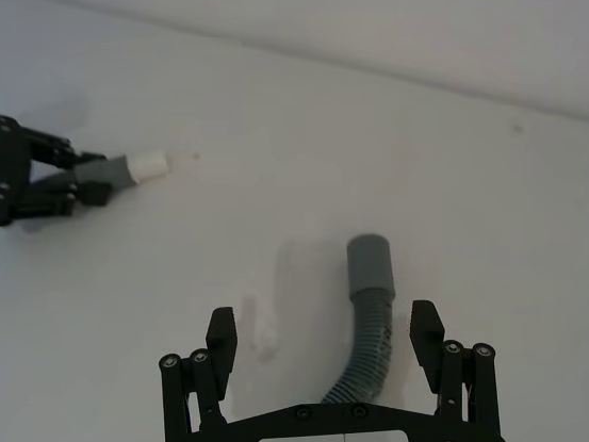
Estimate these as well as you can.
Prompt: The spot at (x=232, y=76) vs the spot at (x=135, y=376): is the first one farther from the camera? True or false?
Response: True.

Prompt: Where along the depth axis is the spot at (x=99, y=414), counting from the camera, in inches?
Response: 9.3 inches.

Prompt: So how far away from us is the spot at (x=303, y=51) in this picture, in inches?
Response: 16.2 inches.

